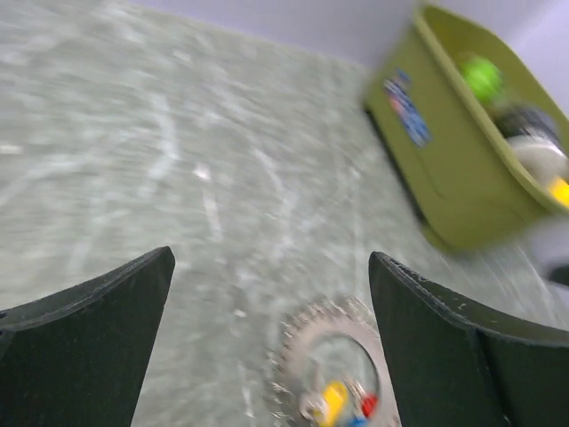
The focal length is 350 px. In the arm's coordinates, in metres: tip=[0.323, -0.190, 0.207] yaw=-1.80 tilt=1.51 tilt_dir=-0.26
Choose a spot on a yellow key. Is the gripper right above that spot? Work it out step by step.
Yellow key: at (336, 396)
Spot straight below the gripper: (174, 355)
Gap right in the image ≈ 0.157 m
Gap up in the image ≈ -0.019 m
Image right, in the arm's axes = (cos(yaw), sin(yaw)) = (cos(-1.80), sin(-1.80)) = (-0.227, -0.974)
Image up, in the arm's axes = (-sin(yaw), cos(yaw)) = (0.974, -0.227)
Move = gap right × image right + gap up × image up = 0.157 × (-0.227, -0.974) + (-0.019) × (0.974, -0.227) = (-0.054, -0.149) m
Goal = tip + move = (0.323, -0.190) + (-0.054, -0.149) = (0.269, -0.339) m
Length of the move = √((-0.054)² + (-0.149)²) = 0.158 m
Lined up (within 0.02 m)? 0.158 ≥ 0.02, so no
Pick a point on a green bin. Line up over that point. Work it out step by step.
Green bin: at (473, 193)
Spot straight below the gripper: (174, 355)
Gap right in the image ≈ 0.303 m
Gap up in the image ≈ 0.205 m
Image right, in the arm's axes = (cos(yaw), sin(yaw)) = (cos(-1.80), sin(-1.80)) = (-0.227, -0.974)
Image up, in the arm's axes = (-sin(yaw), cos(yaw)) = (0.974, -0.227)
Move = gap right × image right + gap up × image up = 0.303 × (-0.227, -0.974) + 0.205 × (0.974, -0.227) = (0.131, -0.342) m
Goal = tip + move = (0.323, -0.190) + (0.131, -0.342) = (0.454, -0.532) m
Length of the move = √(0.131² + (-0.342)²) = 0.366 m
Already lined up (within 0.02 m)? 0.366 ≥ 0.02, so no
